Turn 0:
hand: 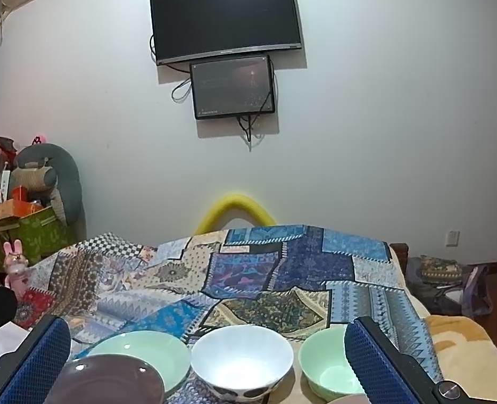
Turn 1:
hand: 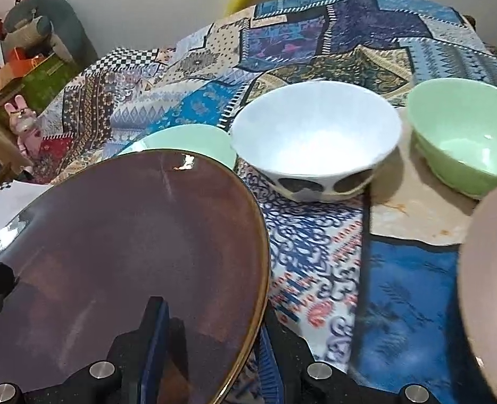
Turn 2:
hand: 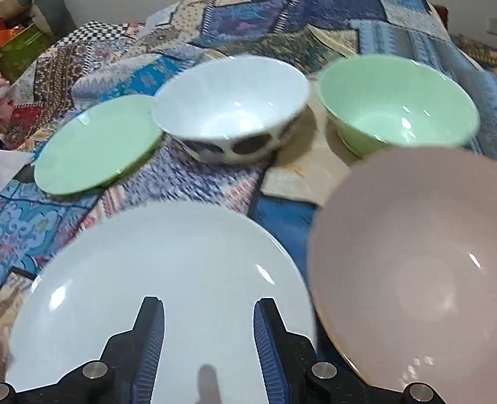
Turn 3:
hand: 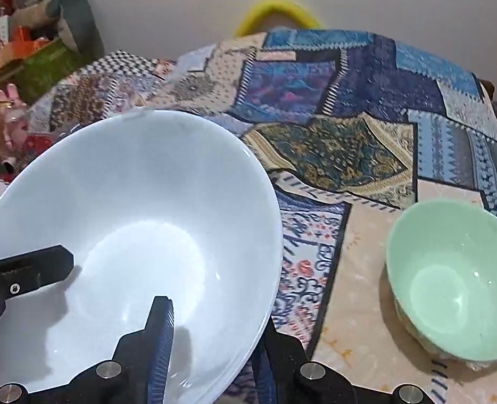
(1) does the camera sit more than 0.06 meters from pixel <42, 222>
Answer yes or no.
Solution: yes
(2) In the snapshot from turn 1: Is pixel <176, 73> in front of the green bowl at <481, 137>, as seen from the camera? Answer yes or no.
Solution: no
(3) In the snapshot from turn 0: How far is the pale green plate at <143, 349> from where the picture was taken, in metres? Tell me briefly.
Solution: Looks like 0.49 meters.
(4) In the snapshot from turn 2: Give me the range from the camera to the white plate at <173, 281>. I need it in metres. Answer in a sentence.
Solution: I'd estimate 0.19 meters.
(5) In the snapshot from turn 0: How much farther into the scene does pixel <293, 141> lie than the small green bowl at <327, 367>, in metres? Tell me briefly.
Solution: 1.14 meters more distance.
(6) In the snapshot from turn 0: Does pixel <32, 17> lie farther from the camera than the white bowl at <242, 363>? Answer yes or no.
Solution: yes
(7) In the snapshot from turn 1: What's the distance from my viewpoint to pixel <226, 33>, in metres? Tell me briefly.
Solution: Somewhere near 0.69 meters.
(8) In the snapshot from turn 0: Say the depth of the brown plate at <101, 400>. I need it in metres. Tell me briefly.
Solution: Roughly 0.35 meters.
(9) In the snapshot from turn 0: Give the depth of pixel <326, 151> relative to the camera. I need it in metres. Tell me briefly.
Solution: About 1.55 meters from the camera.
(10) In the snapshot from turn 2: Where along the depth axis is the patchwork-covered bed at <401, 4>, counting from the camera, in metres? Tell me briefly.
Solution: Roughly 0.52 meters.
